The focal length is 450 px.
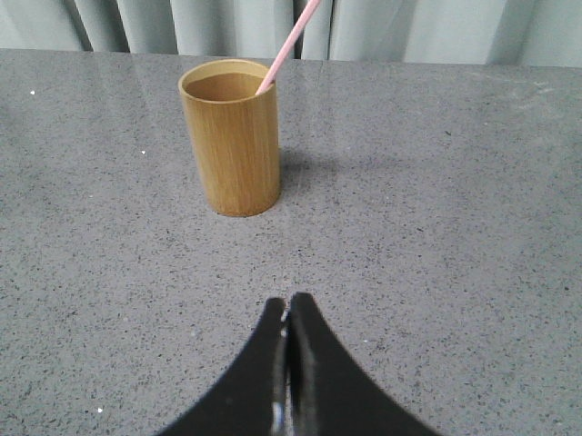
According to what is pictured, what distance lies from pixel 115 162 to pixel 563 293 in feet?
1.514

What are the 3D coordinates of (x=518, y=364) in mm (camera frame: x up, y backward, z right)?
(-112, -322, 165)

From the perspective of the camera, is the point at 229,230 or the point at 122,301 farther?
the point at 229,230

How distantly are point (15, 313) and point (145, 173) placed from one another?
19.2 cm

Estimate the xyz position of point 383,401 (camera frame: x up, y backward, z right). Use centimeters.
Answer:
(-3.0, -6.9, 1.5)

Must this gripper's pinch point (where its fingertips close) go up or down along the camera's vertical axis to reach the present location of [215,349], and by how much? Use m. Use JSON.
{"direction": "down", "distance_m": 0.074}

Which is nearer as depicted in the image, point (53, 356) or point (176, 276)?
point (53, 356)

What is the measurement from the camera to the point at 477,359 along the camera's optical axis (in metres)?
0.326

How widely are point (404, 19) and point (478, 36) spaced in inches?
4.34

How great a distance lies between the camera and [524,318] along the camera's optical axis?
1.150ft

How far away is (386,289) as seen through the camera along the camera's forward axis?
1.225 feet

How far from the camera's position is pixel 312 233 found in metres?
0.422

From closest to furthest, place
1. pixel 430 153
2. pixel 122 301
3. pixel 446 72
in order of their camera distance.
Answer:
pixel 122 301, pixel 430 153, pixel 446 72

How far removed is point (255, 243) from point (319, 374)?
0.338m

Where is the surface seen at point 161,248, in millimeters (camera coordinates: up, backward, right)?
(-38, -413, -116)

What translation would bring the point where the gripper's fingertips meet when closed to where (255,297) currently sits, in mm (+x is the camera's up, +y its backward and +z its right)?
(-43, -254, -30)

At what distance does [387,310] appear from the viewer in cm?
35.8

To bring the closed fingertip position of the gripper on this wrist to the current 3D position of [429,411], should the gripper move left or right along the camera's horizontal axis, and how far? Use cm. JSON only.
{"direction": "right", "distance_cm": 9.1}

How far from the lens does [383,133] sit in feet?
1.783

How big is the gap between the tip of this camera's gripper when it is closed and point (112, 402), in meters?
0.251

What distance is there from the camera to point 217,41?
2.387 ft

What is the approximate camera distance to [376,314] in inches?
13.98

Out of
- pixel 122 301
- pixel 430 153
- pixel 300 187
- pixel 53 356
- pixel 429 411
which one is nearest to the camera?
pixel 429 411

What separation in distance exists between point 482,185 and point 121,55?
0.570 m

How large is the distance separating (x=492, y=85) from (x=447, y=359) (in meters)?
0.439

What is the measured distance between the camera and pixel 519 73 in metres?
0.648
